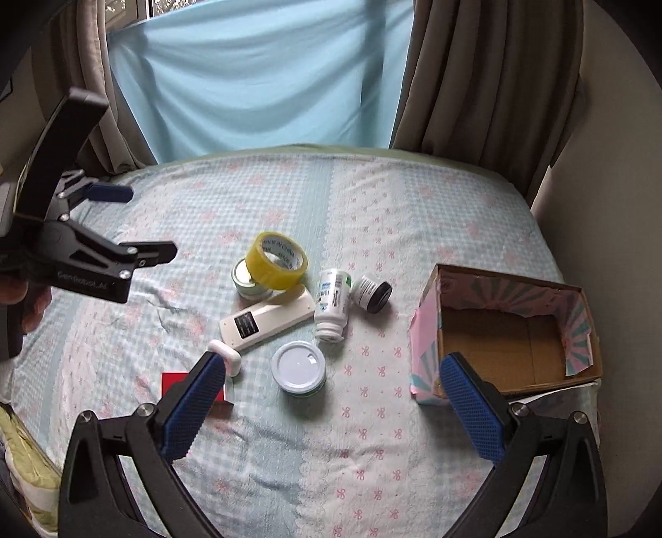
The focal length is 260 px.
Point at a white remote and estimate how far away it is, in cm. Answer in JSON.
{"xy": [263, 320], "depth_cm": 37.8}
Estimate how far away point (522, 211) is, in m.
0.55
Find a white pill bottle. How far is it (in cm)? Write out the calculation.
Pixel: (332, 307)
Edges: (327, 341), (336, 269)
Span in the image = √((336 − 327)² + (341 − 269)²) = 73 px
Real span ≈ 11.0 cm
Depth = focal length × real span / span in the image = 260 × 11.0 / 73 = 39.2 cm
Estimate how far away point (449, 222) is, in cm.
51.1
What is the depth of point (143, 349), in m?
0.35
